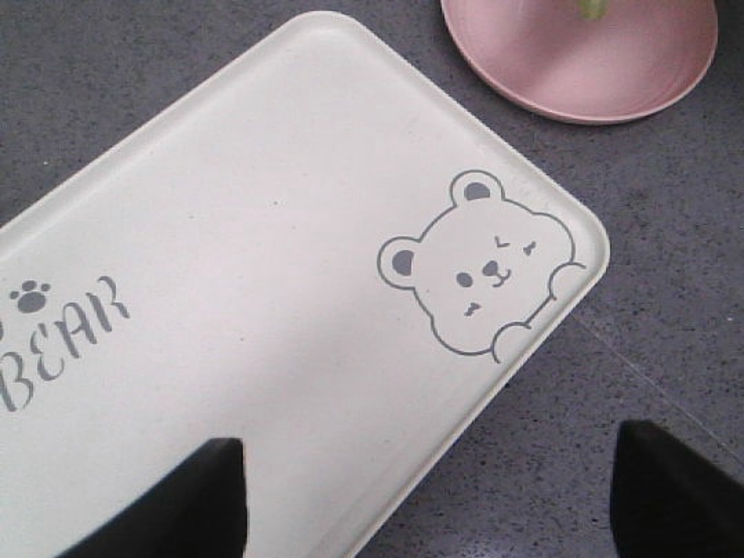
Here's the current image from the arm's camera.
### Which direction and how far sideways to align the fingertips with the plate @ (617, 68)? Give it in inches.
right 5.7 inches

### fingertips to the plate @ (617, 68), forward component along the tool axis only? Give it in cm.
approx. 41.3 centimetres

